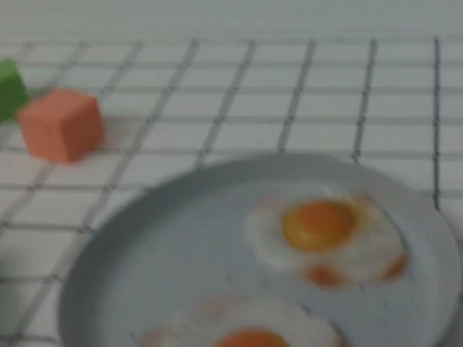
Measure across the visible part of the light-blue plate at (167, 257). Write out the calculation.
True size ~ 18.4 cm
Edges: (64, 283), (460, 283)
Apparent size = 460 - 64 = 396 px
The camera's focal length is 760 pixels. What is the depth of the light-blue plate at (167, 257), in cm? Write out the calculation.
Distance = focal length * true size / apparent size = 760 * 18.4 / 396 = 35.3 cm
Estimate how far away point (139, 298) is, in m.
0.37
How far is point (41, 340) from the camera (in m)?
0.35
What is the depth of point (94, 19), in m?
0.63
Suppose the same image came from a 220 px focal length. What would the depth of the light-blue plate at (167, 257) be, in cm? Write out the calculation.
Distance = focal length * true size / apparent size = 220 * 18.4 / 396 = 10.2 cm
